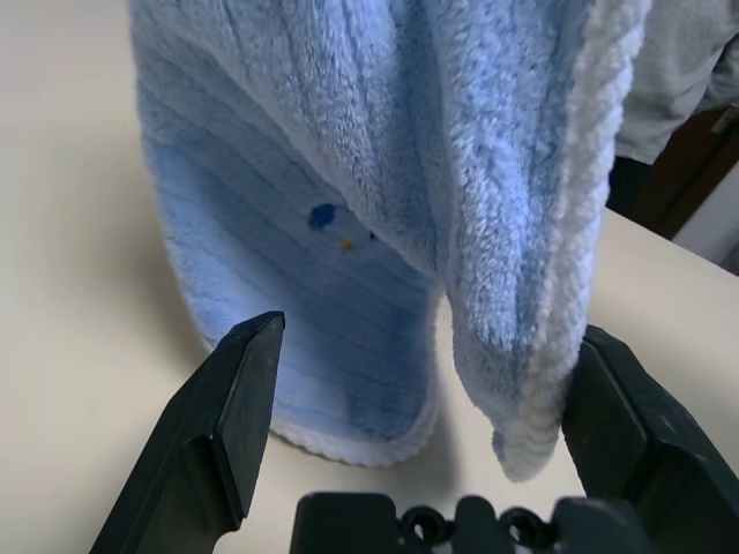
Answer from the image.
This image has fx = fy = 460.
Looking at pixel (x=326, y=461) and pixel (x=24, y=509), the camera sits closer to pixel (x=24, y=509).
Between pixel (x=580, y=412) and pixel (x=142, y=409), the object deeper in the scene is pixel (x=142, y=409).
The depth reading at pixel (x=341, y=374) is 19.8 centimeters.
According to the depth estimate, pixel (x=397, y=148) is 12.4 centimeters from the camera.
